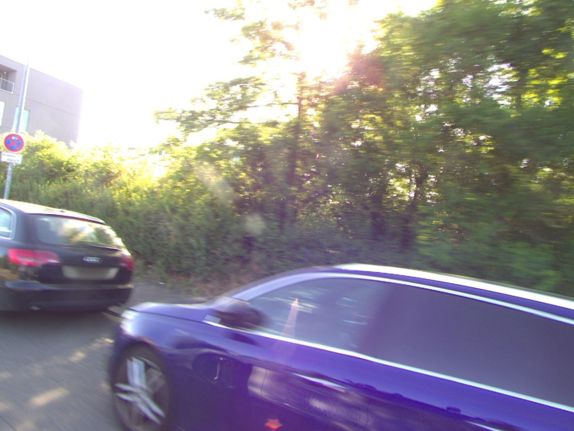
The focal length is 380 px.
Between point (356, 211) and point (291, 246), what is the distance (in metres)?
1.57

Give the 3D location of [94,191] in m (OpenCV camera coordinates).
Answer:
(-5.32, -0.63, 10.70)

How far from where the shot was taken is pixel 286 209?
7.94m

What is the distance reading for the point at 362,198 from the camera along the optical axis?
6404 millimetres

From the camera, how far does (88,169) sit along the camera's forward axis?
12.5 meters

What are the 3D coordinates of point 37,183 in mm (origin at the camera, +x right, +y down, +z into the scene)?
(-8747, -1084, 13617)

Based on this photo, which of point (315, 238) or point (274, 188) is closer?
point (315, 238)

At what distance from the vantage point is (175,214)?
860cm

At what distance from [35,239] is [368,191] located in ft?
16.0

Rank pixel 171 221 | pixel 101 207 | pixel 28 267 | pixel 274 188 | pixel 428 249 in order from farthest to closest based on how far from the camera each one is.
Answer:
pixel 101 207 → pixel 171 221 → pixel 274 188 → pixel 428 249 → pixel 28 267

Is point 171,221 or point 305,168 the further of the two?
point 171,221

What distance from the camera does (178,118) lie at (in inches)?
308

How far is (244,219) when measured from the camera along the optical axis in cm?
756

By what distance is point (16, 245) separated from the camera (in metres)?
4.36

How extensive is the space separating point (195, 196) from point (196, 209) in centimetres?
39

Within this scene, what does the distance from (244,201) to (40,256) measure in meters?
4.82

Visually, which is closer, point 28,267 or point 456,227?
point 28,267

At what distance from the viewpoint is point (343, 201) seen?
634cm

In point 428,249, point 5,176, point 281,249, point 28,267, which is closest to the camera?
point 28,267

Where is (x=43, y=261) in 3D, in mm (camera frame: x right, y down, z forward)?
(-2795, 515, 4420)

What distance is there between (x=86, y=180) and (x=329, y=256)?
9198mm

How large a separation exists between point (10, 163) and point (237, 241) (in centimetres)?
955

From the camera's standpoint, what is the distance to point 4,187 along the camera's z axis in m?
13.2
